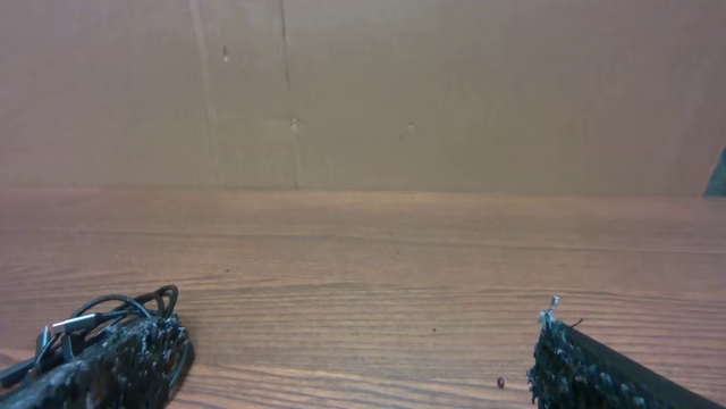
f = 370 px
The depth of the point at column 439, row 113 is 0.574 m.
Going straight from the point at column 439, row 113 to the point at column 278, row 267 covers 0.338 m.
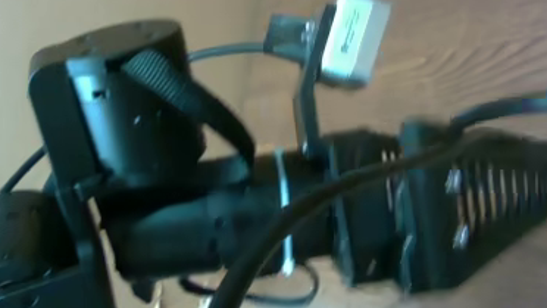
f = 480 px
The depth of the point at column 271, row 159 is 0.233 m.
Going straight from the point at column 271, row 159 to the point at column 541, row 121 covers 0.340 m.
